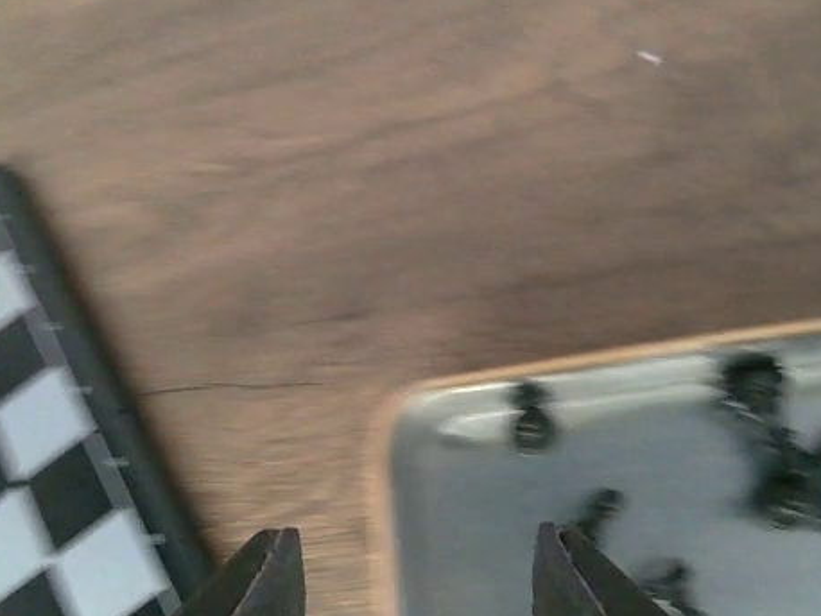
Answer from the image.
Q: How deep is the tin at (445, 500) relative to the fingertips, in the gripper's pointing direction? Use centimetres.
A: 11.1
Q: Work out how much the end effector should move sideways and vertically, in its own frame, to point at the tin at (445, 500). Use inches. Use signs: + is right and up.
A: [0.4, -3.1]
